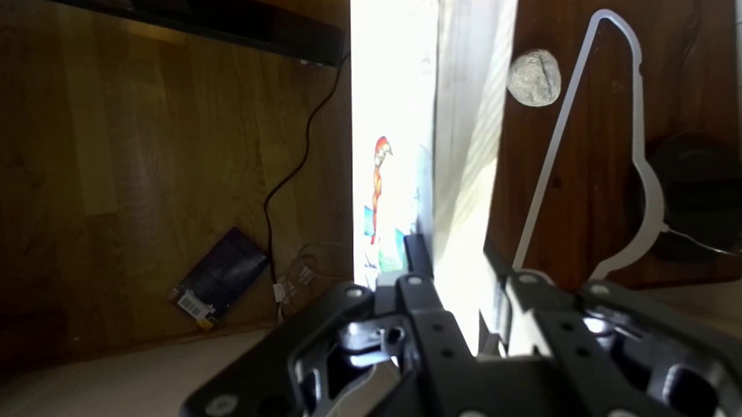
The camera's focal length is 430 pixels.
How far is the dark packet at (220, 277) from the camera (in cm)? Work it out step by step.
Real span ≈ 19.4 cm
Edges: (187, 313), (254, 242)
Span in the image = √((254 - 187)² + (313 - 242)²) = 98 px
Distance from the camera = focal length × real span / span in the image = 430 × 19.4 / 98 = 85.1 cm
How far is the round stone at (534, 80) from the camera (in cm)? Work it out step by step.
Real span ≈ 5.9 cm
Edges: (534, 49), (534, 106)
Span in the image = 106 - 49 = 57 px
Distance from the camera = focal length × real span / span in the image = 430 × 5.9 / 57 = 44.5 cm
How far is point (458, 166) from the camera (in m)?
0.145
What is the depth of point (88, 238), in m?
0.840
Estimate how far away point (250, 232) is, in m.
0.906
